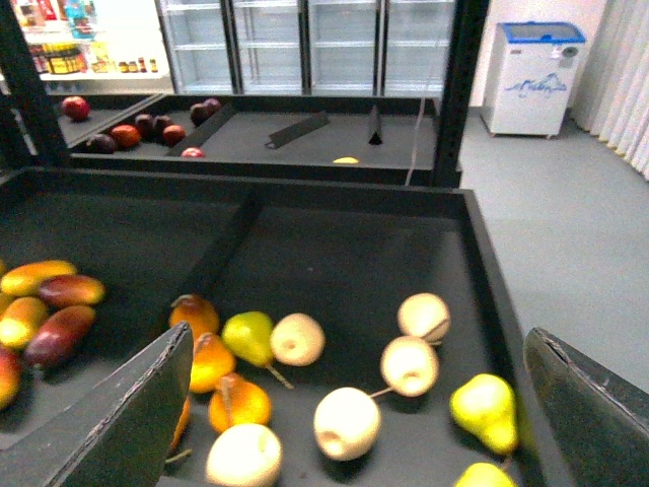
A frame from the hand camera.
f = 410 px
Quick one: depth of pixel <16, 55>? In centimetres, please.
102.4cm.
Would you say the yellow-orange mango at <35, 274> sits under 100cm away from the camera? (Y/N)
Y.
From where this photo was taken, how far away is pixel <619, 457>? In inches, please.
2.9in.
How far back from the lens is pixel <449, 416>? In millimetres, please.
541mm.
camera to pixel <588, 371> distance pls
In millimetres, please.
81mm.
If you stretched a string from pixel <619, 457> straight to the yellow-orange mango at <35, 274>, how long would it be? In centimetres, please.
93.0cm.
